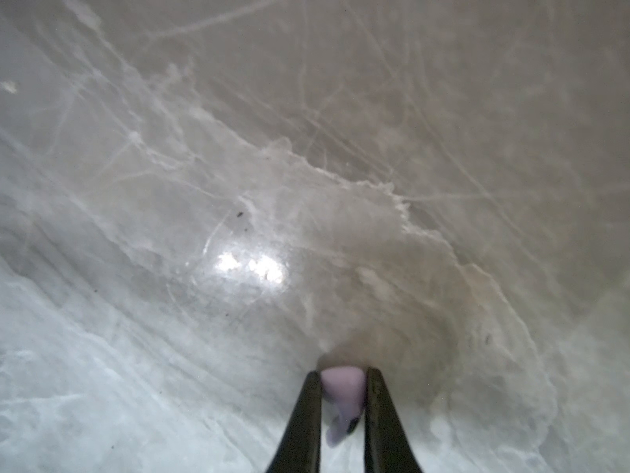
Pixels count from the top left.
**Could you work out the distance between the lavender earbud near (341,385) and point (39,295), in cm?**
11.5

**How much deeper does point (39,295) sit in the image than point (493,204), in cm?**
3.0

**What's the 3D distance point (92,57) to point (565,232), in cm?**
15.2

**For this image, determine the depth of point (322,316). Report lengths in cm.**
9.3

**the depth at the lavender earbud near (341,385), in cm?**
9.1

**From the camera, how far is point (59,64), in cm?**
8.7

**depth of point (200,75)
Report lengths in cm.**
8.1

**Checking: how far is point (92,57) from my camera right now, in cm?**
8.5

